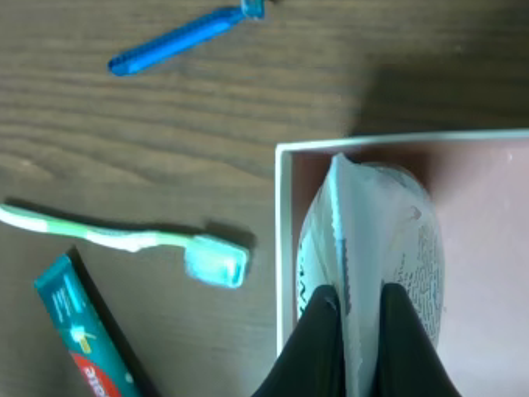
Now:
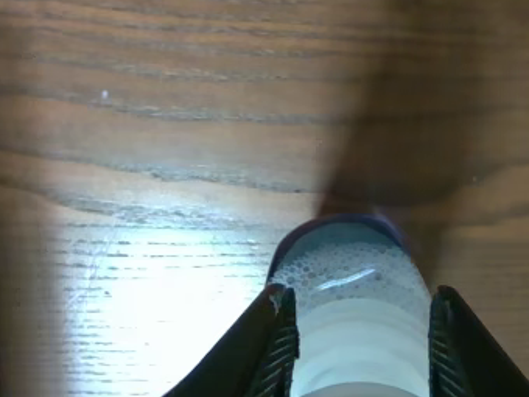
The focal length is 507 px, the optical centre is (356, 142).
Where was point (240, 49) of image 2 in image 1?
out of view
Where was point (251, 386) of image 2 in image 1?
on the gripper
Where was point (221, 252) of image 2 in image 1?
out of view
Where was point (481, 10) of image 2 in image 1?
out of view
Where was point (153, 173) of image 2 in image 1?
out of view
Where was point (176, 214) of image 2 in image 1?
out of view
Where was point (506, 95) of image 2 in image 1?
out of view
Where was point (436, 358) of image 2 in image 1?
on the gripper
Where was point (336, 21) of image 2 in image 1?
out of view
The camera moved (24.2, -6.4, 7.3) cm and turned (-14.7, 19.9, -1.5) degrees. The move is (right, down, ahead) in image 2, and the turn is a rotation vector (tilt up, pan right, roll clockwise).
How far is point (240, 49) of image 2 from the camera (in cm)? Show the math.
Match in image 1: out of view, so can't triangulate
Depth ≈ 20.6 cm
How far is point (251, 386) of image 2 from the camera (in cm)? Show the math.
Match in image 1: it moves with the camera, so can't triangulate
Depth ≈ 7.2 cm
